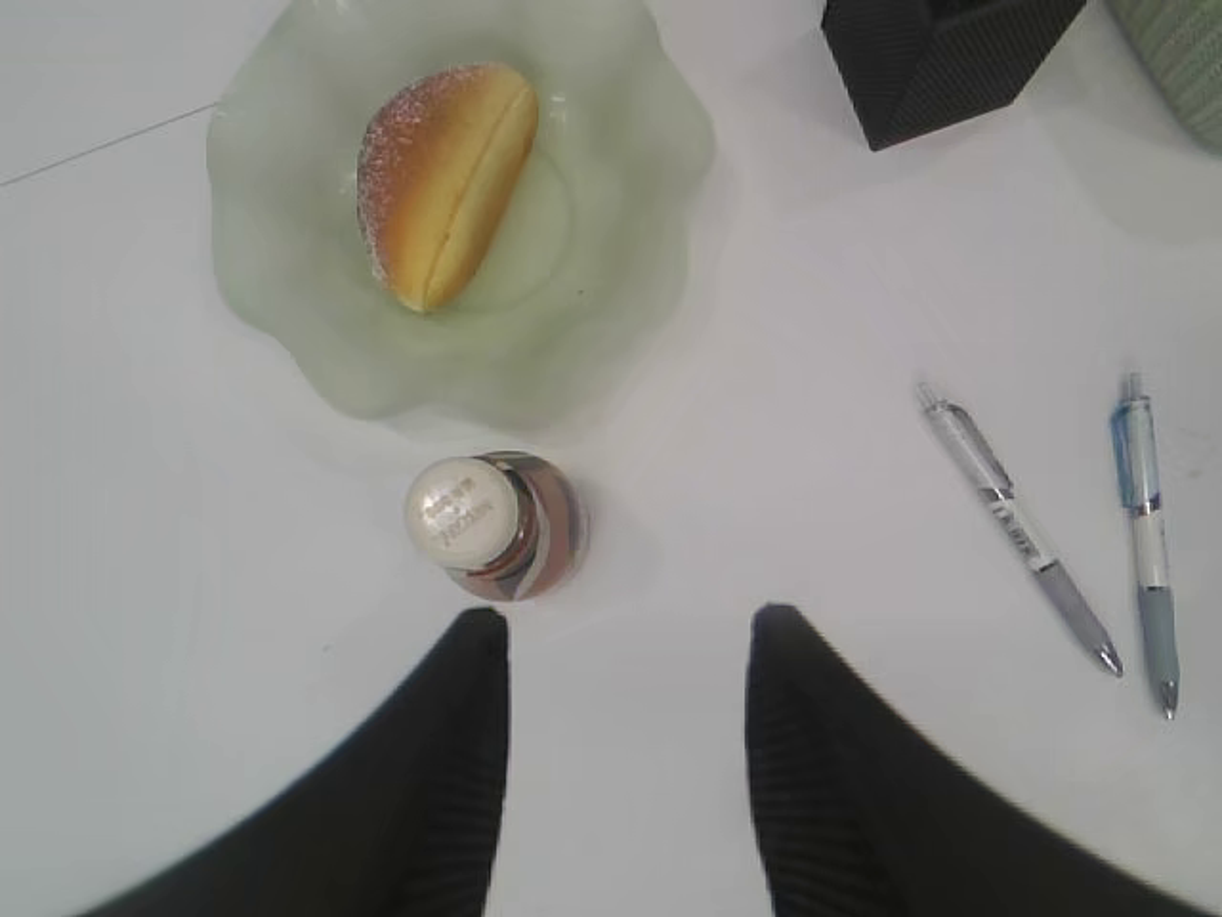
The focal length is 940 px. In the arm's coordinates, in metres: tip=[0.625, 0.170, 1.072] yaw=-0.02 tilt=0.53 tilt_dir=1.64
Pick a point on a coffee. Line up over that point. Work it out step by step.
Coffee: pixel (468, 512)
Going straight down, the gripper lands at: (652, 604)
Gap right in the picture: about -0.051 m
Gap up in the picture: about 0.030 m
Picture right, in the arm's axes = (cos(yaw), sin(yaw)) = (cos(-0.02), sin(-0.02)) = (1.000, -0.020)
Picture up, in the arm's axes = (-sin(yaw), cos(yaw)) = (0.020, 1.000)
Move = gap right * picture right + gap up * picture up = -0.051 * (1.000, -0.020) + 0.030 * (0.020, 1.000) = (-0.050, 0.031) m
Target = tip + move = (0.625, 0.170) + (-0.050, 0.031) = (0.575, 0.201) m
Distance to move = sqrt((-0.050)^2 + 0.031^2) = 0.059 m
Lined up before the move (within 0.02 m)? 0.059 >= 0.02, so no
